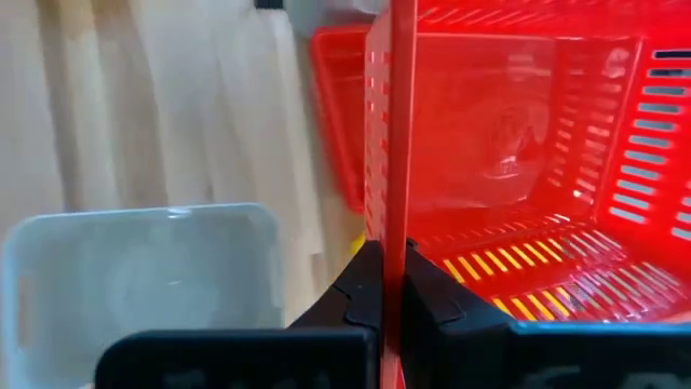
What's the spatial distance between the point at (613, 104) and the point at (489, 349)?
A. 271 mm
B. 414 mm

A

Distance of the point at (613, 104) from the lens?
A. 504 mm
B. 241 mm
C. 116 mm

B

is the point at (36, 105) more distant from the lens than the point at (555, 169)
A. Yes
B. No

A

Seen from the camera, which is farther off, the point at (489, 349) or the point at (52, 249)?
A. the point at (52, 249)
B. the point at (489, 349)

A

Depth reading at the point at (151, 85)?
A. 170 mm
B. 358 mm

B

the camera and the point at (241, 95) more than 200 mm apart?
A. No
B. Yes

B

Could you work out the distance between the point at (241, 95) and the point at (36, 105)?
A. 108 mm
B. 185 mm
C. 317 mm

B

